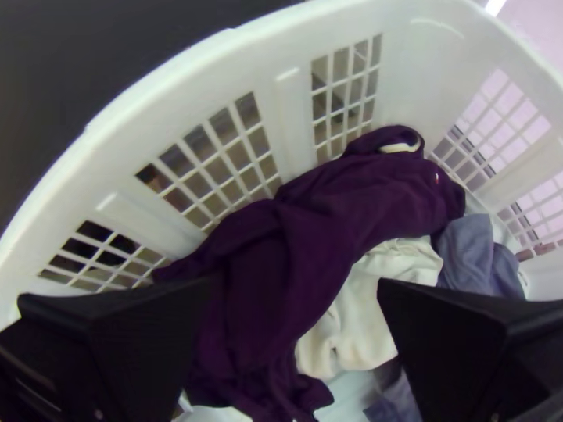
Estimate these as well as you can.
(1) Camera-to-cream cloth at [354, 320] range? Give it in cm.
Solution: 20.5
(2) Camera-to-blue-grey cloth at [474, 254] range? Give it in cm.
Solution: 21.1
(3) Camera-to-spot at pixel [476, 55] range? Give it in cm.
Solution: 17.4
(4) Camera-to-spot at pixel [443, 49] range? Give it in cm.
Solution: 19.4
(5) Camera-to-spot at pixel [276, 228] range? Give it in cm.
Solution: 22.8
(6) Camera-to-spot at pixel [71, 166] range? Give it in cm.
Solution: 12.5
